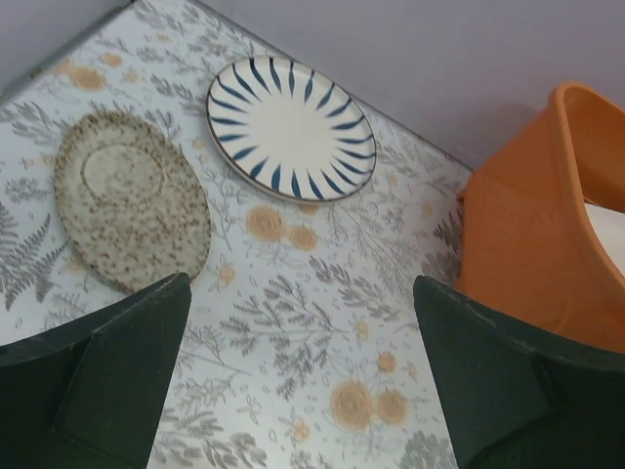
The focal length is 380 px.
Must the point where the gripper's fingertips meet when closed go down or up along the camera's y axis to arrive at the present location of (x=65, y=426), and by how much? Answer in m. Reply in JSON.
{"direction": "down", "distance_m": 0.018}

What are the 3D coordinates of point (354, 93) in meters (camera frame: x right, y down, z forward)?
(0.070, -0.201, 0.530)

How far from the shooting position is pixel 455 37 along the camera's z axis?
43.5 cm

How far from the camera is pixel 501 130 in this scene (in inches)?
20.02

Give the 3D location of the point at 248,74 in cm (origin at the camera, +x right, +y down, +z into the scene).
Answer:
(-6.5, -18.9, 44.1)

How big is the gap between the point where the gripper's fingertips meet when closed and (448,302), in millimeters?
56

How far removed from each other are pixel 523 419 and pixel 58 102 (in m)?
0.414

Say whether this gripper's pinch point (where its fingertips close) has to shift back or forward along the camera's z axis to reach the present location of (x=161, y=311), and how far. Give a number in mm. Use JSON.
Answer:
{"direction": "back", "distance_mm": 28}

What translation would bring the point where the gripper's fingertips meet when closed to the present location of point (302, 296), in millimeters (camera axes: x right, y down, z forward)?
(-1, 36, 206)

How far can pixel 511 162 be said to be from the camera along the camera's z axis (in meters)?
0.395

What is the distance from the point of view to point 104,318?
0.097m

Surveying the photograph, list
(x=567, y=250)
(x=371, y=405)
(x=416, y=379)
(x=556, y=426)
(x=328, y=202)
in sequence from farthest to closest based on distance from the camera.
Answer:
(x=328, y=202)
(x=416, y=379)
(x=371, y=405)
(x=567, y=250)
(x=556, y=426)

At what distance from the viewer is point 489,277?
0.379 metres

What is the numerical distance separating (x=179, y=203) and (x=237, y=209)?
56mm

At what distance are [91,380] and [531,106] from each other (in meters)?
0.548

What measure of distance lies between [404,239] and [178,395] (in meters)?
0.284

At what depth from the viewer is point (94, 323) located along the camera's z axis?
93 mm

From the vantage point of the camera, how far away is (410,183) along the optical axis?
486mm

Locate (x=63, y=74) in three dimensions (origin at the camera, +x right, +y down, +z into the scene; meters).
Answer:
(-0.229, -0.155, 0.360)

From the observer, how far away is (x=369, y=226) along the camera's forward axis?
1.399 ft

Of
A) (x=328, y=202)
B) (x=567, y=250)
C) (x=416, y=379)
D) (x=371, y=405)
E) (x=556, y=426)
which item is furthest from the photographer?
(x=328, y=202)

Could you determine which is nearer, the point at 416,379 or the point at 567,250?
the point at 567,250

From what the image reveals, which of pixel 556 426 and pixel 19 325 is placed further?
pixel 19 325

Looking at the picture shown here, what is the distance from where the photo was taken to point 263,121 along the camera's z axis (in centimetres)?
42.3

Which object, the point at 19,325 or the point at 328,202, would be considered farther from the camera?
the point at 328,202

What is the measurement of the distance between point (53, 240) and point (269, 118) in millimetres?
246

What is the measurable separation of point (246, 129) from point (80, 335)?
13.82 inches
